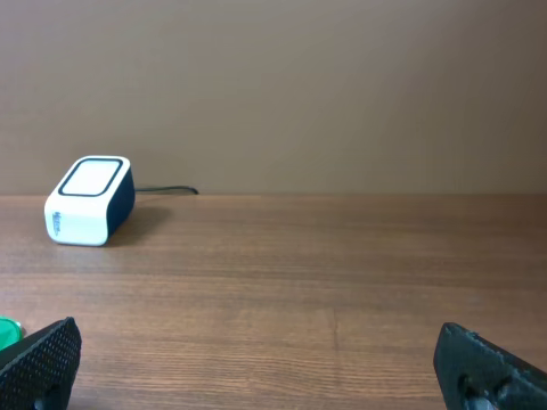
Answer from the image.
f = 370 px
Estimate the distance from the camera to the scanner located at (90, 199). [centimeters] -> 47.2 centimetres
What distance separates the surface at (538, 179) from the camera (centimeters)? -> 63.0 centimetres
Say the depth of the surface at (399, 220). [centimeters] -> 55.5 centimetres
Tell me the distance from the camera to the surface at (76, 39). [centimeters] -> 53.2 centimetres
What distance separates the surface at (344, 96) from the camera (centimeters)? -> 57.1 centimetres
